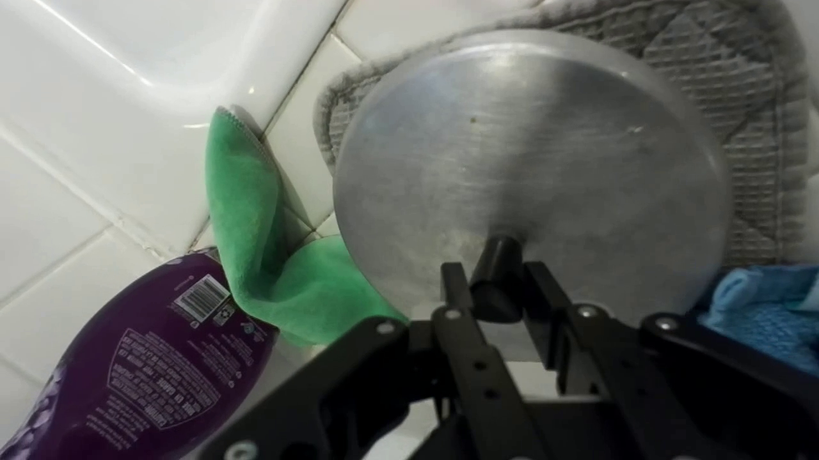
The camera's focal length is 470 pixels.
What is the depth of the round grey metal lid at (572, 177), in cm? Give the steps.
Actual size ≈ 13.7 cm
Opposite edges: (336, 168), (728, 184)
Size in pixels = √((728 − 336)² + (184 − 168)²) = 392 px
Depth = focal length × actual size / size in pixels = 470 × 13.7 / 392 = 16.4 cm
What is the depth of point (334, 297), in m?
0.257
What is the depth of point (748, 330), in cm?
18.2
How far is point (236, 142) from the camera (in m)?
0.238
